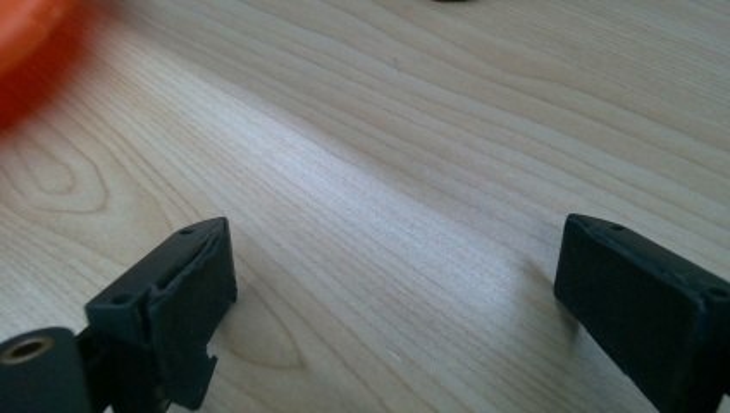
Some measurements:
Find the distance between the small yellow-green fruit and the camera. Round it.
Not in view.

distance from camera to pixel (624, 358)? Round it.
7 cm.

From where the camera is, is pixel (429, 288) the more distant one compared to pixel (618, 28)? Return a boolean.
False

